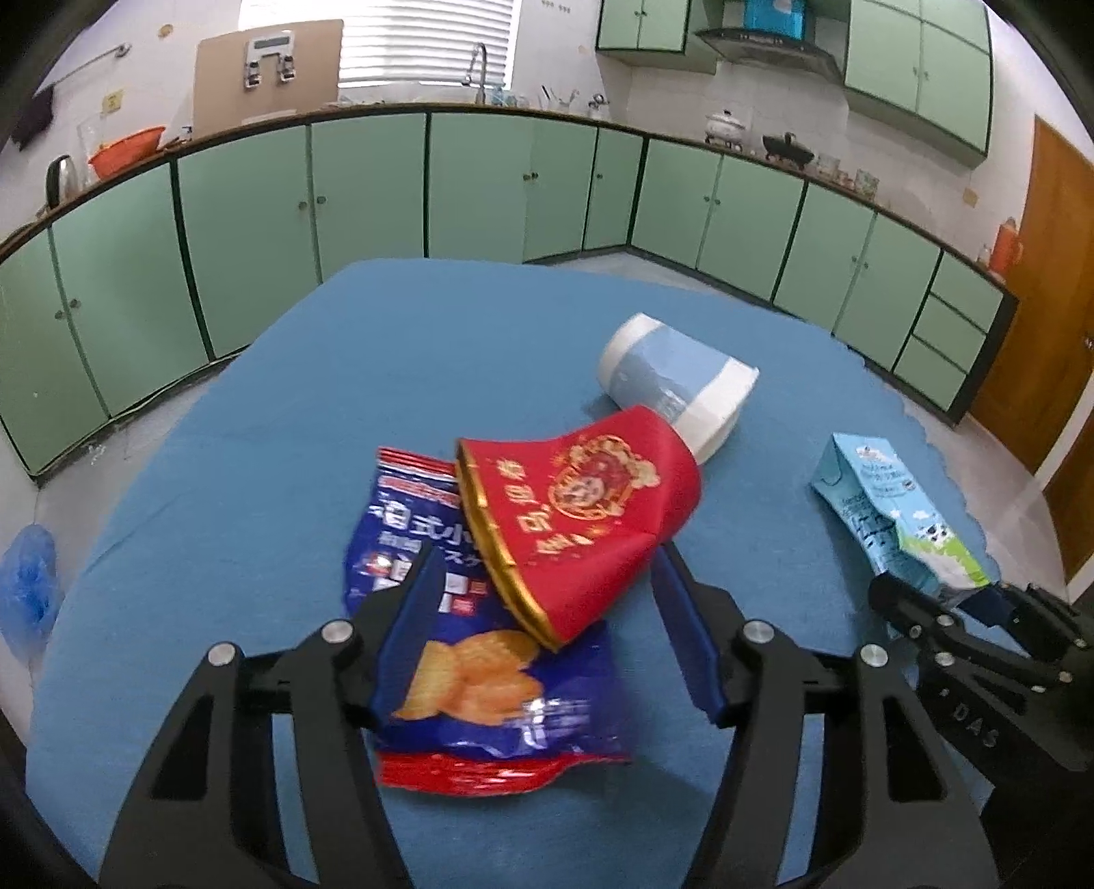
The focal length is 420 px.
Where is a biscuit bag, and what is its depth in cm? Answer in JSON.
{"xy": [479, 671], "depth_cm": 11.2}
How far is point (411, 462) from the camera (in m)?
0.174
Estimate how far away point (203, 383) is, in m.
1.017
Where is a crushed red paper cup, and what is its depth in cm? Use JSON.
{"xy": [582, 513], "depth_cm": 14.7}
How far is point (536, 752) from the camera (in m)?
0.090
